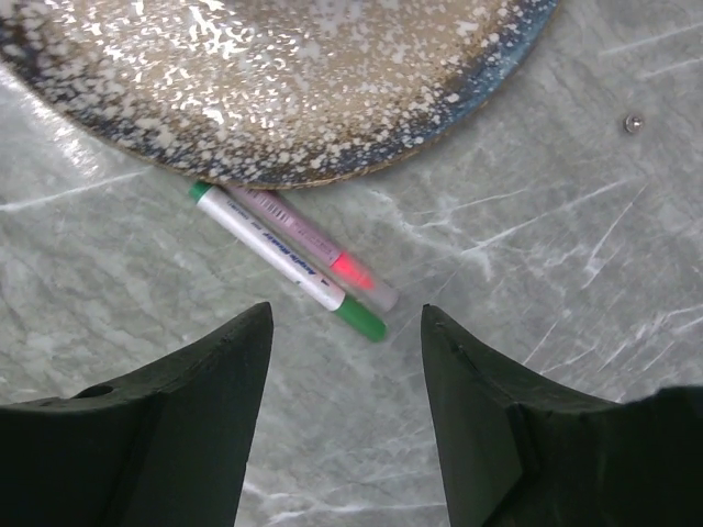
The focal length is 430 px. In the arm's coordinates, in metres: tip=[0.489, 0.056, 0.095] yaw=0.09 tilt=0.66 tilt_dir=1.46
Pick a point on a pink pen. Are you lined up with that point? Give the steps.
Pink pen: pixel (267, 205)
Where the gripper would land if it went straight down: (329, 264)
Gap right in the image: about -0.029 m
Gap up in the image: about 0.031 m
Image right, in the arm's axes = (cos(yaw), sin(yaw)) = (cos(0.09), sin(0.09)) = (0.996, 0.090)
Image up, in the arm's axes = (-sin(yaw), cos(yaw)) = (-0.090, 0.996)
Move = gap right * image right + gap up * image up = -0.029 * (0.996, 0.090) + 0.031 * (-0.090, 0.996) = (-0.032, 0.028) m
Target = tip + move = (0.489, 0.056) + (-0.032, 0.028) = (0.457, 0.084) m
Length of the move = sqrt((-0.032)^2 + 0.028^2) = 0.043 m
Lined up (within 0.02 m)? 0.043 >= 0.02, so no
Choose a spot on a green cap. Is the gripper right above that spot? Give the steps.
Green cap: pixel (349, 312)
Where the gripper would land if it went straight down: (329, 264)
Gap right in the image: about 0.010 m
Gap up in the image: about -0.027 m
Image right, in the arm's axes = (cos(yaw), sin(yaw)) = (cos(0.09), sin(0.09)) = (0.996, 0.090)
Image up, in the arm's axes = (-sin(yaw), cos(yaw)) = (-0.090, 0.996)
Move = gap right * image right + gap up * image up = 0.010 * (0.996, 0.090) + (-0.027) * (-0.090, 0.996) = (0.012, -0.026) m
Target = tip + move = (0.489, 0.056) + (0.012, -0.026) = (0.501, 0.030) m
Length of the move = sqrt(0.012^2 + (-0.026)^2) = 0.029 m
Lined up (within 0.02 m)? 0.029 >= 0.02, so no
